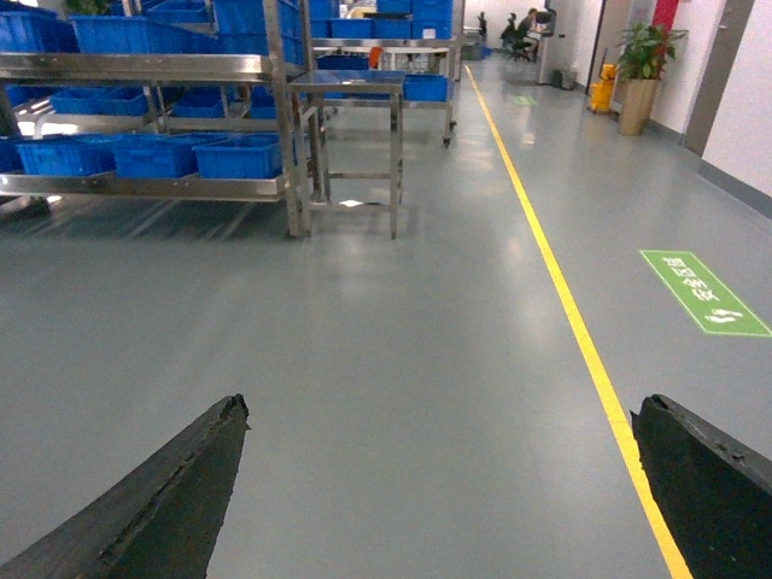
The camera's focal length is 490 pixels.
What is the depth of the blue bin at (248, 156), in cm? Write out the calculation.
True size: about 39.2 cm
Endpoints: (197, 156), (280, 156)
Size in the image = 280 - 197 = 83 px
Distance from the camera = focal length * true size / size in the image = 490 * 39.2 / 83 = 231.4 cm
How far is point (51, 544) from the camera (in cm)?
6.2
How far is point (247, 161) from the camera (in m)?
2.304
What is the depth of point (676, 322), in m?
1.947
